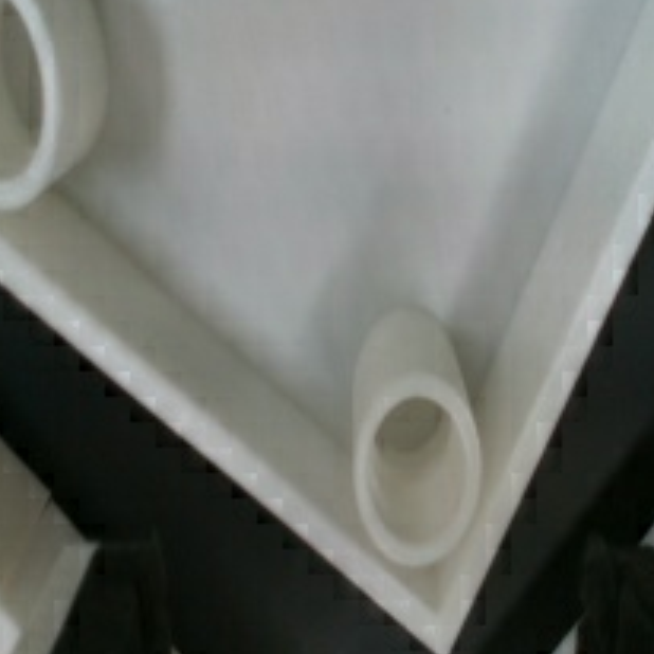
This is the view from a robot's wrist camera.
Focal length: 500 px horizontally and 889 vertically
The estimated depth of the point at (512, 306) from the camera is 143 millimeters.
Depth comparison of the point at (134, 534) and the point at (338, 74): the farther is the point at (134, 534).
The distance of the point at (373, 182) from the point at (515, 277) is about 43 millimeters.
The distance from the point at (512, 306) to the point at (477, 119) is 32 millimeters.
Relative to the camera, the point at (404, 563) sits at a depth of 139 millimeters.
